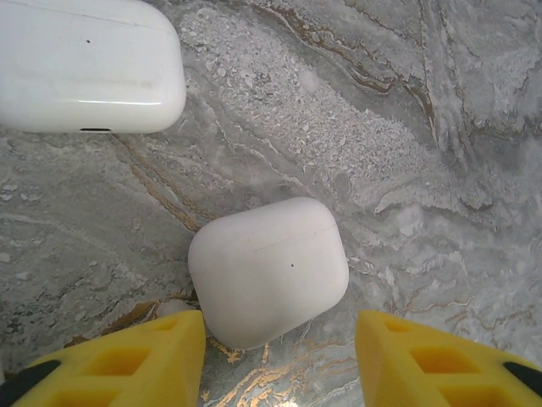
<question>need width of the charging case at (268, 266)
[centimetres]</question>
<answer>5.6</answer>
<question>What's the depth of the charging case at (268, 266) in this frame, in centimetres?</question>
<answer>10.9</answer>
